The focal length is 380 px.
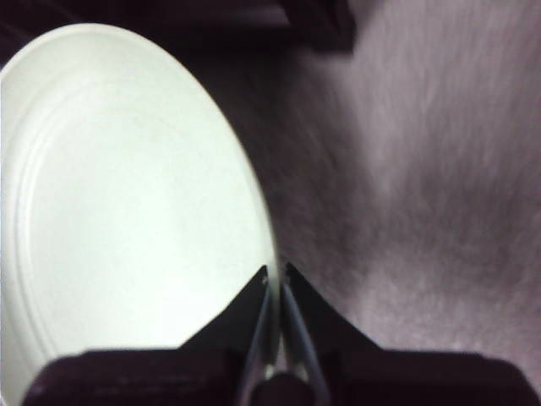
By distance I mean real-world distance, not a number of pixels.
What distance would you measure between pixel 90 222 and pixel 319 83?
0.129 metres

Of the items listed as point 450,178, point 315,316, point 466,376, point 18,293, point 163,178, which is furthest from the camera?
point 18,293

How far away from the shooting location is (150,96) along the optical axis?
0.159m

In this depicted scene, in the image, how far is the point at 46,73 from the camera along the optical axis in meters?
0.177

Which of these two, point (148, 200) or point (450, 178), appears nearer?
point (450, 178)

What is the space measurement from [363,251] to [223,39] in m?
0.110

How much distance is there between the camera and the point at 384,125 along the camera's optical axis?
0.153 m

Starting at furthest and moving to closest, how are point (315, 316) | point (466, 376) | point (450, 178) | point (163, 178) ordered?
point (163, 178)
point (450, 178)
point (315, 316)
point (466, 376)

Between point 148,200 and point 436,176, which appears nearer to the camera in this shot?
point 436,176

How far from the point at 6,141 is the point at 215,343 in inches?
7.33

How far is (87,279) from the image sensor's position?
0.193 metres

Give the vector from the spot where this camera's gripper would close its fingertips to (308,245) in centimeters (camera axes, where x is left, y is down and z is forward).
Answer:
(-1.4, -0.6, 3.5)

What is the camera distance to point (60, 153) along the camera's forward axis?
192 millimetres

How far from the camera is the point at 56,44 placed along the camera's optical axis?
0.168 m

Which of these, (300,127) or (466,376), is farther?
(300,127)

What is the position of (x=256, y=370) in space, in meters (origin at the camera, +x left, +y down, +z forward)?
(0.005, 0.040, 0.091)

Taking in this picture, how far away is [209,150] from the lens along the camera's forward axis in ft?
0.494

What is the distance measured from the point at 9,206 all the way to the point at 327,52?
18.8 centimetres

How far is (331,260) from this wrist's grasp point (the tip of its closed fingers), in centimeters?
3.8

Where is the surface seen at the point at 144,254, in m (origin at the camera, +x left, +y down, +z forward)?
(0.060, 0.024, 0.173)

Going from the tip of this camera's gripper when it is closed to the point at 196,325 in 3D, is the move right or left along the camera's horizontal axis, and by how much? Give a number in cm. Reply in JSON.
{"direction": "left", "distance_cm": 3.4}

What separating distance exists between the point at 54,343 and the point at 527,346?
0.219 m

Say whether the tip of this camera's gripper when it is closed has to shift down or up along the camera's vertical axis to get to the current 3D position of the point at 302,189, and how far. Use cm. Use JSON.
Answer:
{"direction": "up", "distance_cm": 3.1}

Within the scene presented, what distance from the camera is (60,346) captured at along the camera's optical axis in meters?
0.203

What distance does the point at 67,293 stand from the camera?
0.201 m

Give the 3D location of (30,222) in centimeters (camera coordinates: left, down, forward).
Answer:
(13.5, 1.1, 20.9)

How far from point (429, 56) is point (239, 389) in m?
0.134
